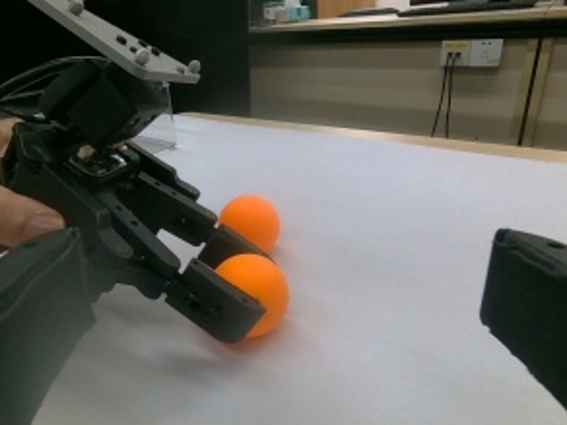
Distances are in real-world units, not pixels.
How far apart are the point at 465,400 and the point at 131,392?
0.453ft

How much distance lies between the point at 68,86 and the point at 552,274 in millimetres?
173

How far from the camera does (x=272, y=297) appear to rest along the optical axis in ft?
0.629

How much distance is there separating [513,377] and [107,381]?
17.5 cm

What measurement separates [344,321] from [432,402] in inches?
2.22

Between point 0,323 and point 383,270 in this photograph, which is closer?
point 0,323

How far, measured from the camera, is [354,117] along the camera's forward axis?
5.637ft

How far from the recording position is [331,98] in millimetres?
1747

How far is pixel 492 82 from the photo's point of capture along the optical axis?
1403 millimetres

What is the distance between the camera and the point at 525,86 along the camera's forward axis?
4.454ft

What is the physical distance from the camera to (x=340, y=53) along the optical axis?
1.652 metres

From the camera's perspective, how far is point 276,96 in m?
1.904

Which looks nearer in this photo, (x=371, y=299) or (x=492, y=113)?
(x=371, y=299)

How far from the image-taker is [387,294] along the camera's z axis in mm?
234

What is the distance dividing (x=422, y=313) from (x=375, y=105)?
1531mm

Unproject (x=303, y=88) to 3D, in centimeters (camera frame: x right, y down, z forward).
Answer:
(8.2, -52.6, 180.5)

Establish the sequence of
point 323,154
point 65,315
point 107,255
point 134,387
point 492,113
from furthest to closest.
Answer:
point 492,113, point 323,154, point 134,387, point 107,255, point 65,315

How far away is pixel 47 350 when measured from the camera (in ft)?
0.233

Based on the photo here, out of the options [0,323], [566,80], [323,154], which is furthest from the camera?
[566,80]

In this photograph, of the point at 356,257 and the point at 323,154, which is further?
the point at 323,154

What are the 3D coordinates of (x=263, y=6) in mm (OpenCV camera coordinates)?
(-99, -964, 1975)

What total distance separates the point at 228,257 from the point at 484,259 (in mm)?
153

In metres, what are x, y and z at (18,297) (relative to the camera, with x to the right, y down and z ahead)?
(-0.042, 0.014, 0.063)
